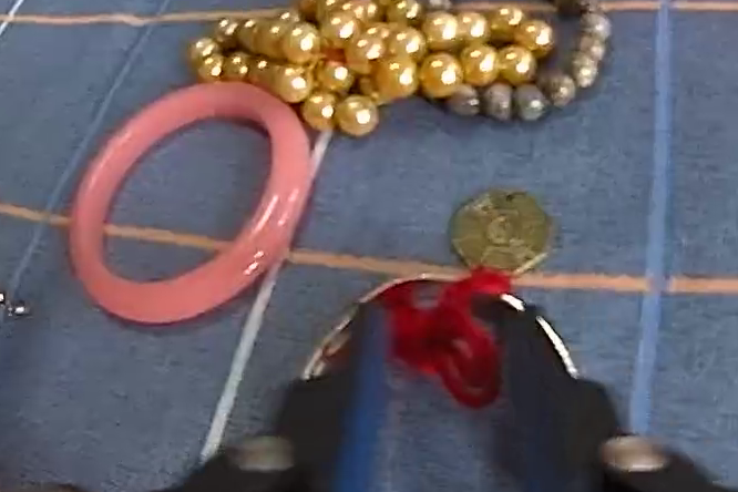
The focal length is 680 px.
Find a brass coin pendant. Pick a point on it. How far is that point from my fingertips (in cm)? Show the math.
Where the fingertips would meet: at (440, 341), depth ≈ 12.9 cm
Brass coin pendant: at (501, 231), depth ≈ 15.9 cm
Ahead = object depth − fingertip depth = 15.9 − 12.9 = 3.0 cm
Right of the fingertips ≈ 1.5 cm
Down from the fingertips ≈ -1.8 cm
Distance = √(ahead² + right² + down²) = √(3.0² + 1.5² + (-1.8)²) = 3.8 cm
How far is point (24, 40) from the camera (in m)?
0.25
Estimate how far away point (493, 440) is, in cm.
13.0
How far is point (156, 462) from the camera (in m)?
0.14
